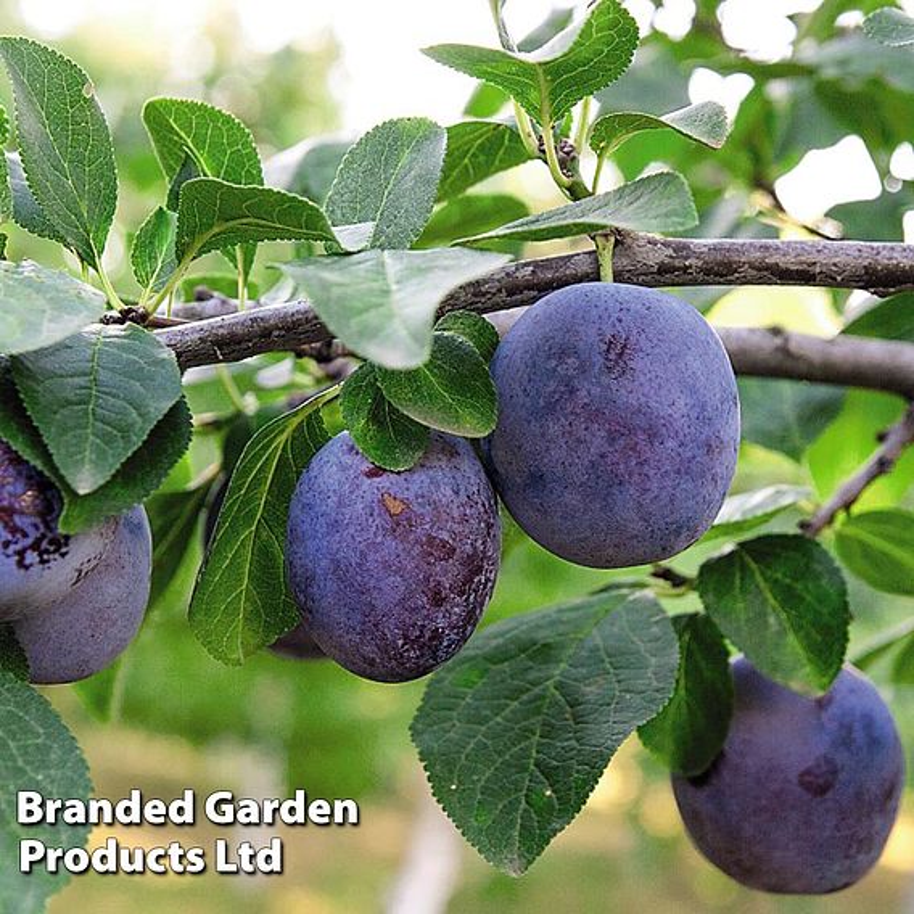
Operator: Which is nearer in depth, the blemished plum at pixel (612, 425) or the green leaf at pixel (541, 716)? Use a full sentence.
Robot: Between the blemished plum at pixel (612, 425) and the green leaf at pixel (541, 716), the lens is nearest to the blemished plum.
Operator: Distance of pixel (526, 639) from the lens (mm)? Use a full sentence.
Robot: As far as I can tell, pixel (526, 639) is 393 mm from the camera.
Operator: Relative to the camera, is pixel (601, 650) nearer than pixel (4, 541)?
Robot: no
